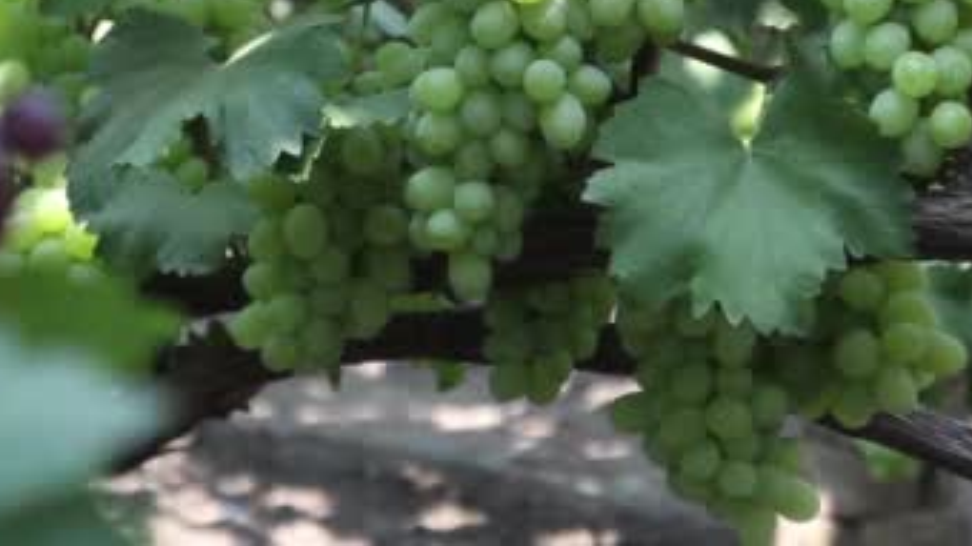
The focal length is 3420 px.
(1) I'd like to know the width of the grape leaf at (x=744, y=198). (in mm) Roughly is fine. Answer in JSON.
Solution: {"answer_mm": 113}
(2) How far does the camera sit from the grape leaf at (x=744, y=198)? (in mm) Roughly is fine. Answer in JSON.
Solution: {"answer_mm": 1198}
